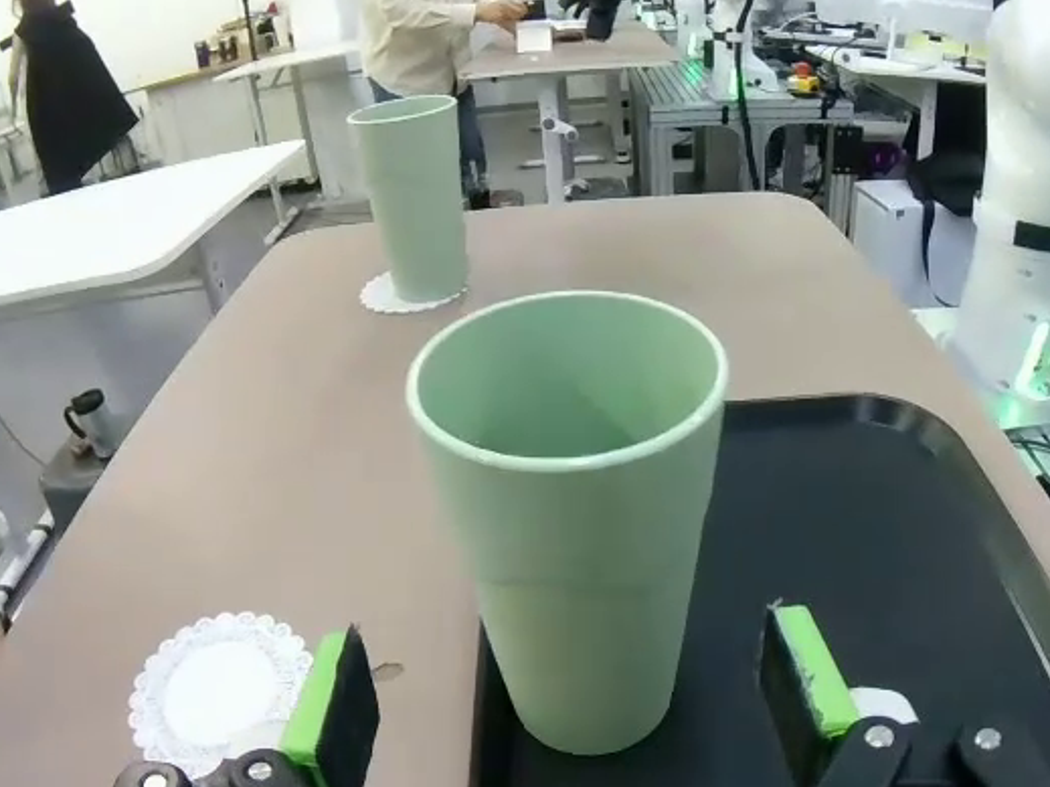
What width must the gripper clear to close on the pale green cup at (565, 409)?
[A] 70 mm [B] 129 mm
A

